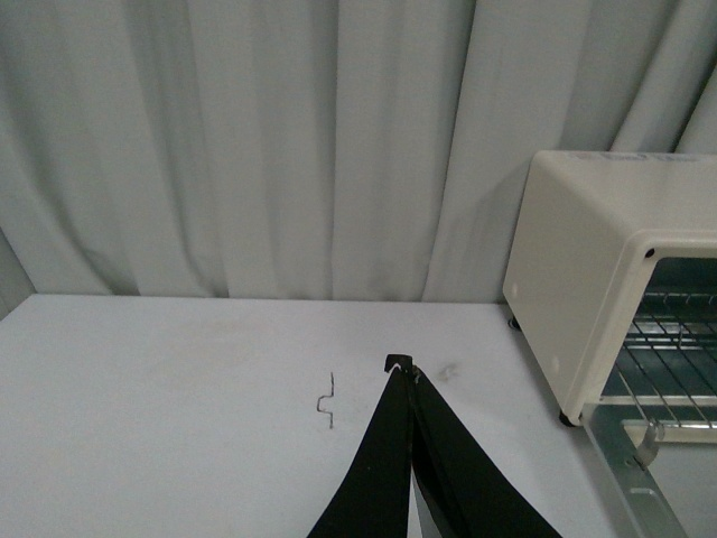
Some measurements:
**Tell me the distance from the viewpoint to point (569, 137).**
46.2 centimetres.

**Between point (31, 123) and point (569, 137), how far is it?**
55.0 centimetres.

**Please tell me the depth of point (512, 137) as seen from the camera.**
44.8 centimetres.

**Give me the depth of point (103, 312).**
53.4 centimetres.

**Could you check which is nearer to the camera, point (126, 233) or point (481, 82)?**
Point (481, 82).

